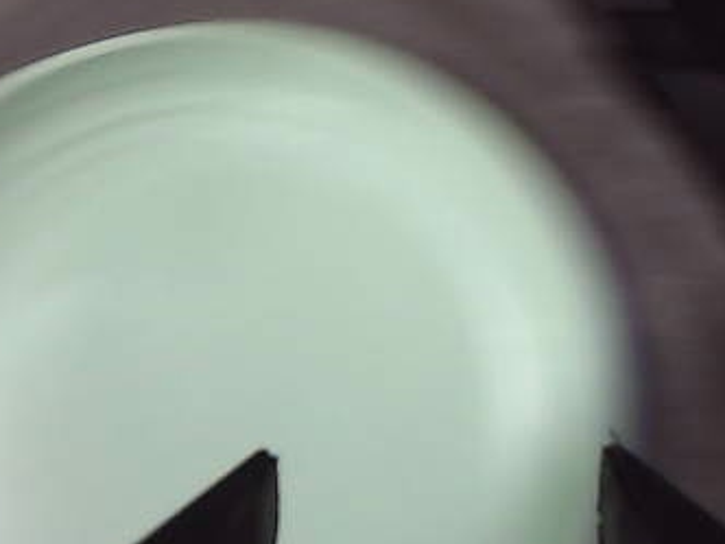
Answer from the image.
Lining my fingers up with the green plate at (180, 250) takes a sideways move of 7cm to the left.
Along the gripper's pointing direction, the green plate lies ahead of the fingertips by 15cm.
